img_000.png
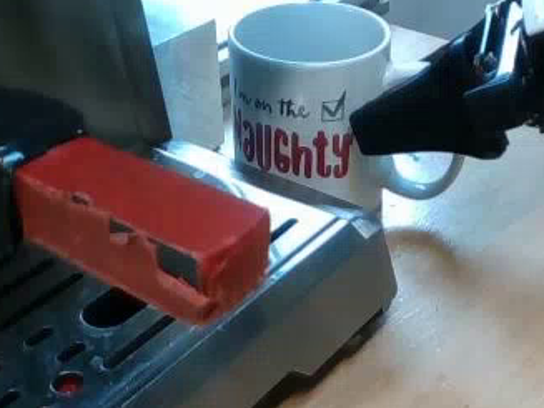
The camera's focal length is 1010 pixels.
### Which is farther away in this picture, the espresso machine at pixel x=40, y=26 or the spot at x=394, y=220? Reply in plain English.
Looking at the espresso machine at pixel x=40, y=26 and the spot at x=394, y=220, the one further back is the spot at x=394, y=220.

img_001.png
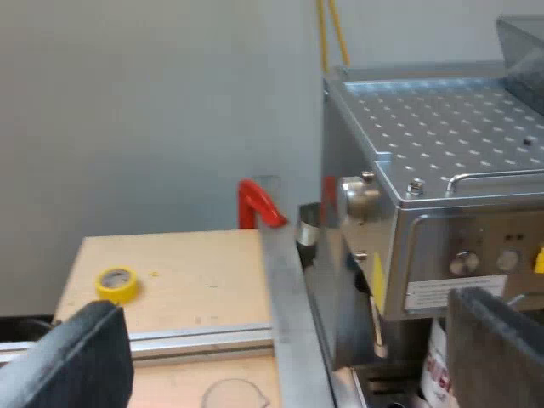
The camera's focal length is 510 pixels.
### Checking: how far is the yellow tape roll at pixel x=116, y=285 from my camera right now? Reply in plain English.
From where the picture was taken, the yellow tape roll at pixel x=116, y=285 is about 705mm away.

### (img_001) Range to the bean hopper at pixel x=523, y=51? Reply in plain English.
Along the camera's viewing axis, the bean hopper at pixel x=523, y=51 is 435mm out.

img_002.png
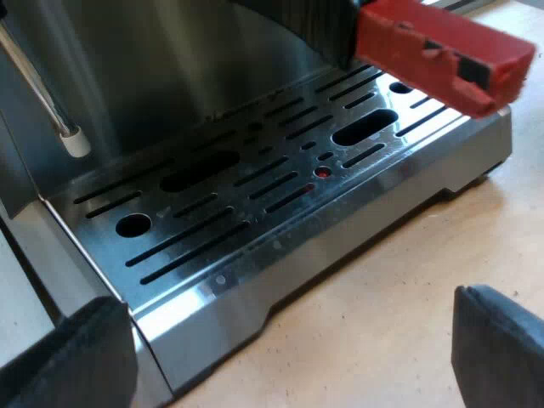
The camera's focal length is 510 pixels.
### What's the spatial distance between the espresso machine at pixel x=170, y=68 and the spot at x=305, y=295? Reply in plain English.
In the real scene, the espresso machine at pixel x=170, y=68 and the spot at x=305, y=295 are separated by 162mm, point to point.

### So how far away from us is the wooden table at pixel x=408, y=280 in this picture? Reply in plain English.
The scene depth at the wooden table at pixel x=408, y=280 is 322mm.

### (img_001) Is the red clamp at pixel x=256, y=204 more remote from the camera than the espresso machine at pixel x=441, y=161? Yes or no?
Yes

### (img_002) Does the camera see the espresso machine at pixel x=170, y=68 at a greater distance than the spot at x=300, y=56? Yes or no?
No

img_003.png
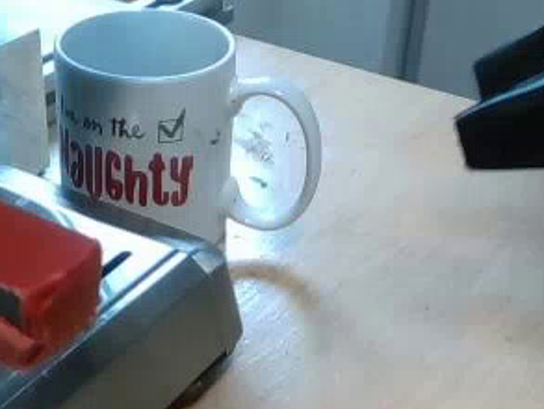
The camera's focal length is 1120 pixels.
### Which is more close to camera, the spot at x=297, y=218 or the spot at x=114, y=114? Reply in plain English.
Checking the spot at x=297, y=218 against the spot at x=114, y=114, the one with less depth is the spot at x=114, y=114.

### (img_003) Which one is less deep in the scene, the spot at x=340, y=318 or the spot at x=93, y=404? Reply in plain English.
The nearer to the camera, of the spot at x=340, y=318 and the spot at x=93, y=404, is the spot at x=93, y=404.

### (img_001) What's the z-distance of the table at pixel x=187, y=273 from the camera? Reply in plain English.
The distance from the camera to the table at pixel x=187, y=273 is 758mm.

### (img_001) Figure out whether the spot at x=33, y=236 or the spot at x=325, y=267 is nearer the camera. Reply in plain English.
Of the spot at x=33, y=236 and the spot at x=325, y=267, the one nearer the lens is the spot at x=325, y=267.

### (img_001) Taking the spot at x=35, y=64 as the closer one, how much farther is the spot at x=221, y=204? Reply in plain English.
The spot at x=221, y=204 sits deeper in the scene than the spot at x=35, y=64, by 197mm.

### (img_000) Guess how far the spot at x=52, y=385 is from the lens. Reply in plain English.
The spot at x=52, y=385 sits 347mm from the camera.

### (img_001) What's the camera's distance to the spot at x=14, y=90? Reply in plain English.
The z-distance from the camera to the spot at x=14, y=90 is 996mm.

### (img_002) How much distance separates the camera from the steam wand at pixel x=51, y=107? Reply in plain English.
The distance from the camera to the steam wand at pixel x=51, y=107 is 275mm.

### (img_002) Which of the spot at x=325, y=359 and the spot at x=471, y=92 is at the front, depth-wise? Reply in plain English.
Comparing how far the spot at x=325, y=359 and the spot at x=471, y=92 are from the camera, the nearer is the spot at x=471, y=92.

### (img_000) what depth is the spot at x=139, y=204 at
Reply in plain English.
Relative to the camera, the spot at x=139, y=204 sits at a depth of 182mm.

